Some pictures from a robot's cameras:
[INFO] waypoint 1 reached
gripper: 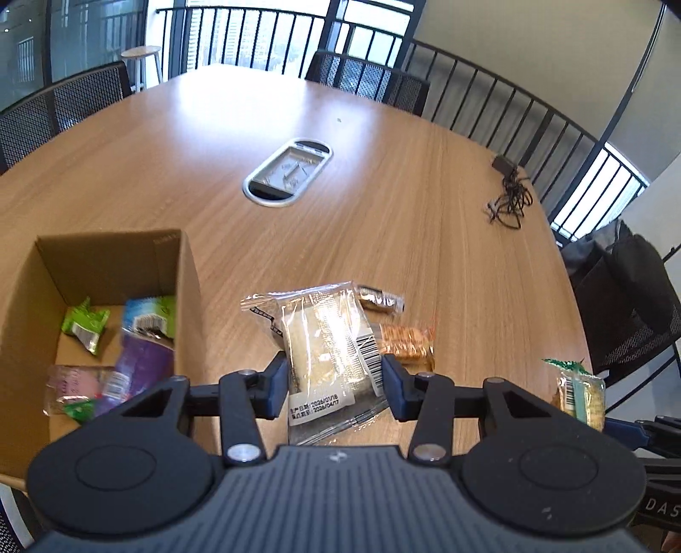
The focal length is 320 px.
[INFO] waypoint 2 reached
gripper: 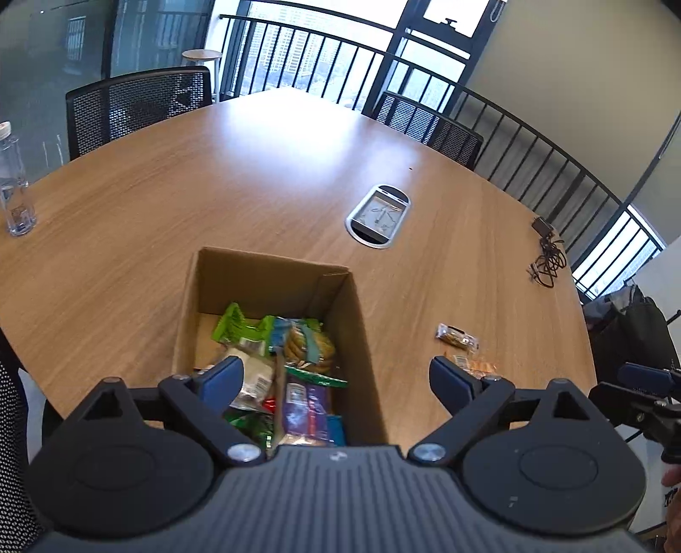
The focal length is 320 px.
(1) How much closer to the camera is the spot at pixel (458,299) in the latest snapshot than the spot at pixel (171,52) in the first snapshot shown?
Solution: 44.3 inches
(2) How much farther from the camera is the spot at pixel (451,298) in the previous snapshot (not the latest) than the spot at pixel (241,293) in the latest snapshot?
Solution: 3.6 inches
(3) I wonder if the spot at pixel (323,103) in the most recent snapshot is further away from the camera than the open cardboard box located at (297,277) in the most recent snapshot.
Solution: yep
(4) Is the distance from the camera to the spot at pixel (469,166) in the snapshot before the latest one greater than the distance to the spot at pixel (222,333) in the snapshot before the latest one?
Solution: yep
